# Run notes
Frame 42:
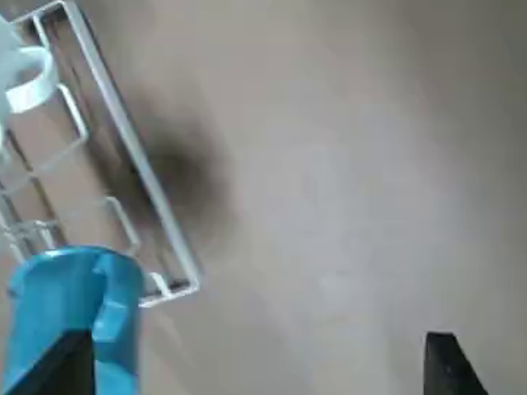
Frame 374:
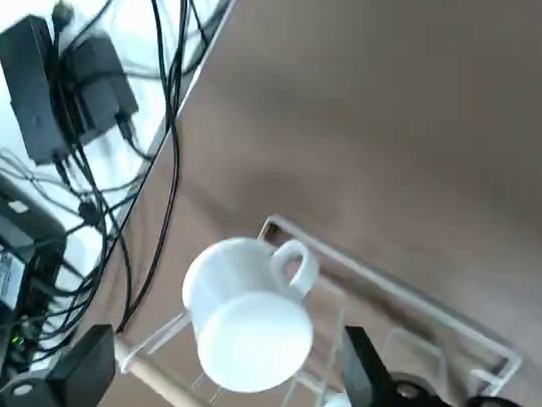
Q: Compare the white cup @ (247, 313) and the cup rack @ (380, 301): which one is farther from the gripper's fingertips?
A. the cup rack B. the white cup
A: A. the cup rack
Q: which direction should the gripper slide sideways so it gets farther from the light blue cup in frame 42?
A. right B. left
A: A. right
